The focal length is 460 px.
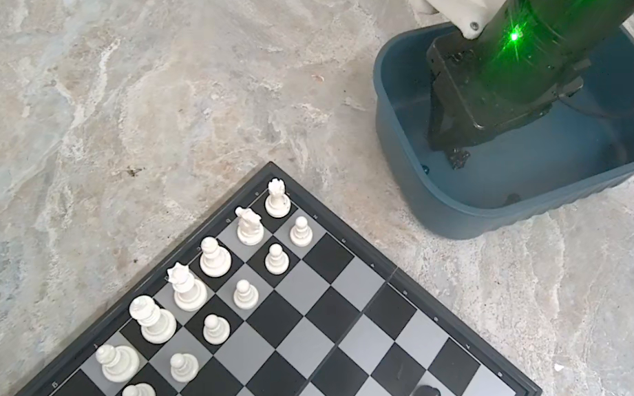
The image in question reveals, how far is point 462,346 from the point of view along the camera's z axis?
0.303 metres

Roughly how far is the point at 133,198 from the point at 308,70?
0.185 meters

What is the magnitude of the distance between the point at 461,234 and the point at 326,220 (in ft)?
0.346

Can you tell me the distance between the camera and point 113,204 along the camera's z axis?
1.212 ft

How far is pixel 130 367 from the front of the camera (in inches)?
11.40

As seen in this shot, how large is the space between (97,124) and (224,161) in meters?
0.107

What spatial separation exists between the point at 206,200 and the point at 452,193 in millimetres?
199

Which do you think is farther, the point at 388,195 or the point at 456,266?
the point at 388,195

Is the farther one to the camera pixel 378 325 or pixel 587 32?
pixel 378 325

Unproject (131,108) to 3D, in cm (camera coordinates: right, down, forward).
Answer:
(-15.2, -6.8, 41.2)

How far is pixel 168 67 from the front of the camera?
1.427 feet

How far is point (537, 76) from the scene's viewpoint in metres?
0.273

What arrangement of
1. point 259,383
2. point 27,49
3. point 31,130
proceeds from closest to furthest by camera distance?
1. point 259,383
2. point 31,130
3. point 27,49

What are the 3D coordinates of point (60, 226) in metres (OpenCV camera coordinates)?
(-0.183, 0.021, 0.360)

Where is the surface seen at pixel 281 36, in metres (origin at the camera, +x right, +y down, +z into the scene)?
(-0.031, -0.143, 0.461)

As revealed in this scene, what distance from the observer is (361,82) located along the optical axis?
43.9 cm

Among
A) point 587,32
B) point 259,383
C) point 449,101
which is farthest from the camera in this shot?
point 449,101

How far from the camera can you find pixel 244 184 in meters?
0.356

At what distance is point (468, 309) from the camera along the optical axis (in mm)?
337

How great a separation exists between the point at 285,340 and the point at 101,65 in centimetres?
28.5

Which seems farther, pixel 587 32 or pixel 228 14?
pixel 228 14

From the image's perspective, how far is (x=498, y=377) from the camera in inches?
11.57

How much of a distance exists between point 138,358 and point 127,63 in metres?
0.251
